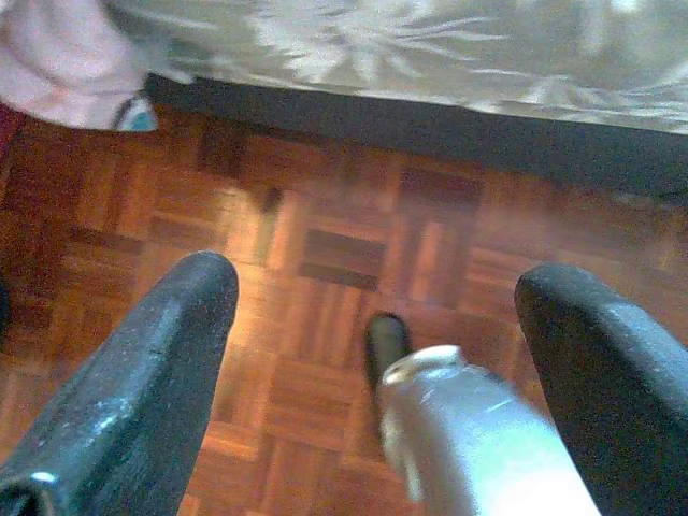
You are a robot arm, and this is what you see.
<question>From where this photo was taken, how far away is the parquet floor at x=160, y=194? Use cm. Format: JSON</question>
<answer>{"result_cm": 72.4}</answer>
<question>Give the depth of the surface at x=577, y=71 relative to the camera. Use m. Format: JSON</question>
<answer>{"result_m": 0.335}</answer>
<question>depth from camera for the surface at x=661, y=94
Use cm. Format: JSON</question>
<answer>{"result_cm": 34.5}</answer>
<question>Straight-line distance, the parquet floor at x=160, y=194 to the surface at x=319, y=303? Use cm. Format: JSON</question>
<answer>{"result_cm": 32.5}</answer>
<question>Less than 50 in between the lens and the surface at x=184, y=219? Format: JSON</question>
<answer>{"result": true}</answer>
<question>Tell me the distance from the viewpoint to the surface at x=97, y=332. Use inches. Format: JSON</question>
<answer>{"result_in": 29.0}</answer>
